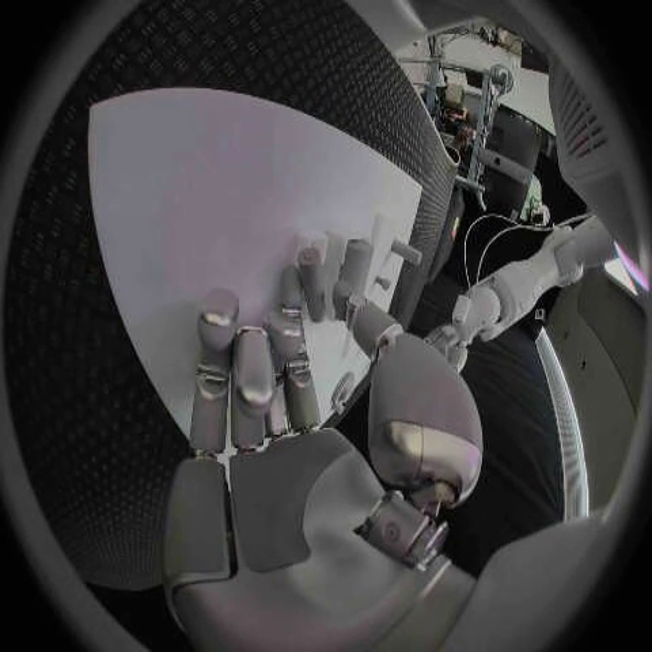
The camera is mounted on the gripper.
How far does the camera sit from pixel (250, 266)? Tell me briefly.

Around 109 millimetres.

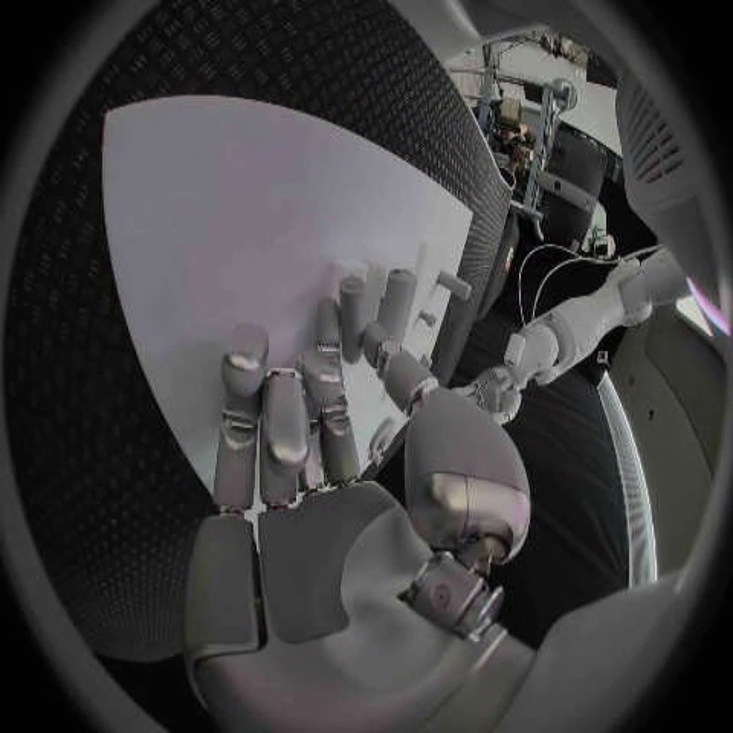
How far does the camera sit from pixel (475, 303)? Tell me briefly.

Around 565 millimetres.

